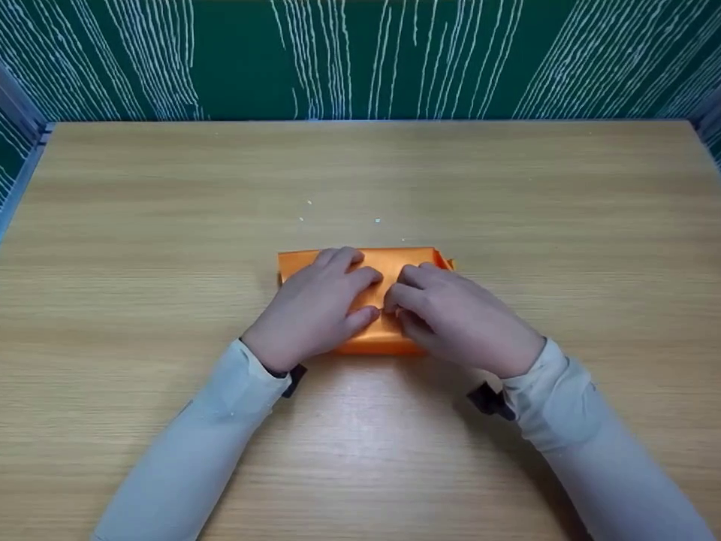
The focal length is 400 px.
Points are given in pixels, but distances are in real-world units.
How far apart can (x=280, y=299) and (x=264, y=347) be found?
0.052m

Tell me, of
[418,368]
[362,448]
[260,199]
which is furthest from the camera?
[260,199]

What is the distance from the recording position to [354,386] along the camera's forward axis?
0.483 m

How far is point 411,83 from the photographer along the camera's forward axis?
0.729 meters

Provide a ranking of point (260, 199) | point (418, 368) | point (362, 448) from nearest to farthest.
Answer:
1. point (362, 448)
2. point (418, 368)
3. point (260, 199)

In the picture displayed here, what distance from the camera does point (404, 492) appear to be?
433 millimetres

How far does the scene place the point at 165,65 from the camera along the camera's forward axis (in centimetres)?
61.3

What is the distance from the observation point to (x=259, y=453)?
17.30 inches

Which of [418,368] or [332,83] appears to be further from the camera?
[332,83]

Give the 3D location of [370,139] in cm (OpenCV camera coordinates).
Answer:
(1.6, -22.0, 67.8)

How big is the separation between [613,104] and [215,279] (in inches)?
28.87

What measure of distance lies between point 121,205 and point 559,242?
65.6cm

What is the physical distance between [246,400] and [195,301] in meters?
0.236

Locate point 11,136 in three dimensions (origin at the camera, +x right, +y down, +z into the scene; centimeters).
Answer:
(-63.0, -24.2, 65.0)

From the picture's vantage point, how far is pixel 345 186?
62.2cm

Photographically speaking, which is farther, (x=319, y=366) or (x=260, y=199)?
(x=260, y=199)

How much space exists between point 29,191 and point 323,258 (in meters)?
0.531

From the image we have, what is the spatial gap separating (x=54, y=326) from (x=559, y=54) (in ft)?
2.729

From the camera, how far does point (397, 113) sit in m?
0.738

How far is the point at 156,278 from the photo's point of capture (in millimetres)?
530

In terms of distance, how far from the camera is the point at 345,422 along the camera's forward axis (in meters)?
0.461

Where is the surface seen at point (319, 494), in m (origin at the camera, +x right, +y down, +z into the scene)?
(-0.044, 0.242, 0.424)

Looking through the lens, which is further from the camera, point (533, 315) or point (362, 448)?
point (533, 315)
